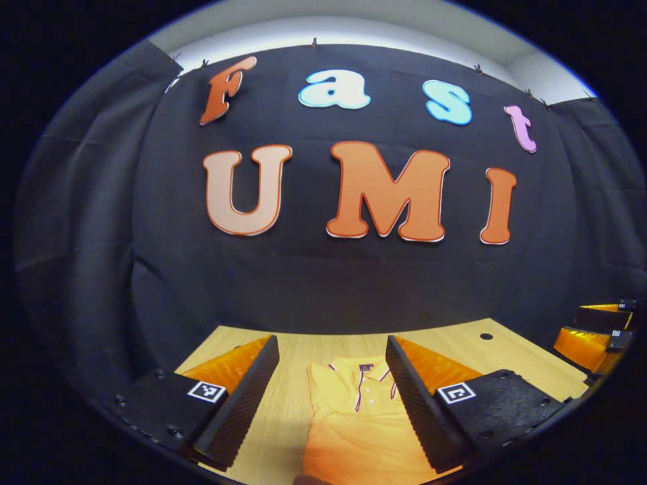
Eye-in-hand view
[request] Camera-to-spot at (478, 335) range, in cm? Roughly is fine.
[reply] I'd say 56 centimeters.
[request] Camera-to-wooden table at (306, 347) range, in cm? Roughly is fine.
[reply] I'd say 63 centimeters.
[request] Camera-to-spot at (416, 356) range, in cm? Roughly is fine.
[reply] I'd say 11 centimeters.
